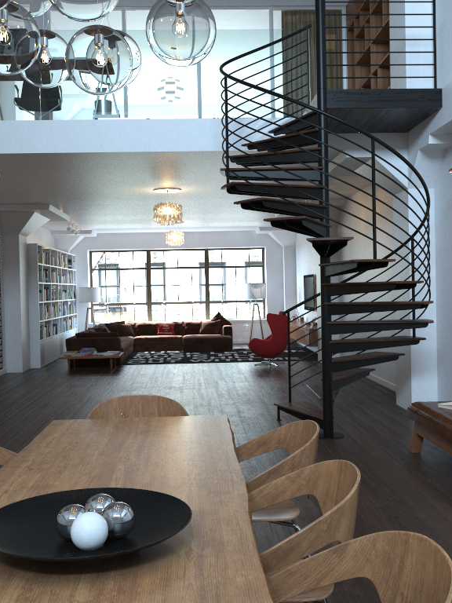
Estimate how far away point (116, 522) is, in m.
1.895
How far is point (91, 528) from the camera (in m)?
1.816
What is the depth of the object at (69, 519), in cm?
194.9
